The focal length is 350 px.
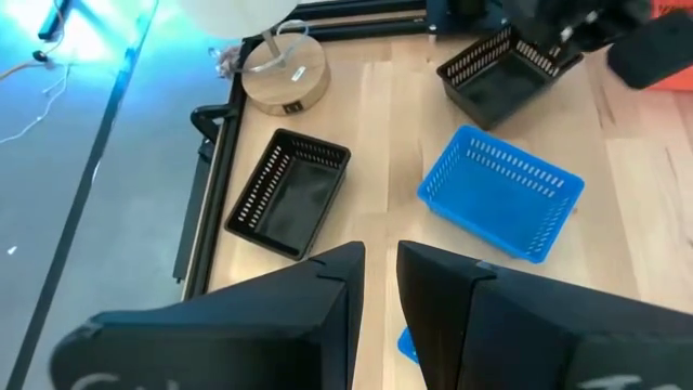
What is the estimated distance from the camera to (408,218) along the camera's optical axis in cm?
46.8

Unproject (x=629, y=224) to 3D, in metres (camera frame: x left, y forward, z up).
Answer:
(-0.336, 0.416, -0.032)

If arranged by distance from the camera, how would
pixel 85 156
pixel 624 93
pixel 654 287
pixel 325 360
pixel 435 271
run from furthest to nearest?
pixel 85 156
pixel 624 93
pixel 654 287
pixel 435 271
pixel 325 360

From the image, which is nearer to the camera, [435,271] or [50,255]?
[435,271]

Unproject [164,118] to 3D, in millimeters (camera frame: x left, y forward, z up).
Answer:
(961, 1805, 414)

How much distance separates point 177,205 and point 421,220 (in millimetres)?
1431

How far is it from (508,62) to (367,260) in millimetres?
371

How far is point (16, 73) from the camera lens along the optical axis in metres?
2.12

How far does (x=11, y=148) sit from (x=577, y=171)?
8.489 ft

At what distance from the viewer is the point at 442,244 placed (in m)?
0.45

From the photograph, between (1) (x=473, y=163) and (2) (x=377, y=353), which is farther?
(1) (x=473, y=163)

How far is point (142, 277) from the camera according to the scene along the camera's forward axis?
58.37 inches

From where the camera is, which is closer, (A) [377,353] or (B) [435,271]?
(B) [435,271]

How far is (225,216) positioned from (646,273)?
537 millimetres

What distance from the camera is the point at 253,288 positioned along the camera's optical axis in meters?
0.06

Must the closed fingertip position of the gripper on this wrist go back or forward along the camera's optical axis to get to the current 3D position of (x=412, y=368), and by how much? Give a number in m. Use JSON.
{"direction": "forward", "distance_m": 0.289}

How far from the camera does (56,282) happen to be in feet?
5.08

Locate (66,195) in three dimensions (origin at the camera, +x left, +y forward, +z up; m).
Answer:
(1.402, 1.718, 0.015)

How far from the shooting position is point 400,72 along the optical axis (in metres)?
0.56

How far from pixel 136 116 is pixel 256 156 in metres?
1.67

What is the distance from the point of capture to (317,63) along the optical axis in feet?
1.79

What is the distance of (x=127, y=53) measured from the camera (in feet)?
6.67

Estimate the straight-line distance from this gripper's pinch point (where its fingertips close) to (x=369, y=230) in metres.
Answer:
0.36

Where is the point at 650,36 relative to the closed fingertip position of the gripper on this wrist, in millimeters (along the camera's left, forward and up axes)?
(-211, 146, 138)

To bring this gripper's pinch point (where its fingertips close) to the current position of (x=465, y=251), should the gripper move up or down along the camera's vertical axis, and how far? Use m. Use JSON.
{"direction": "down", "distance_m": 0.048}

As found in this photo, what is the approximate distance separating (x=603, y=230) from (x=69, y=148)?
2288mm

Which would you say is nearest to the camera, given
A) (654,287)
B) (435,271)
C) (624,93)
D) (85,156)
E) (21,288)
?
(435,271)
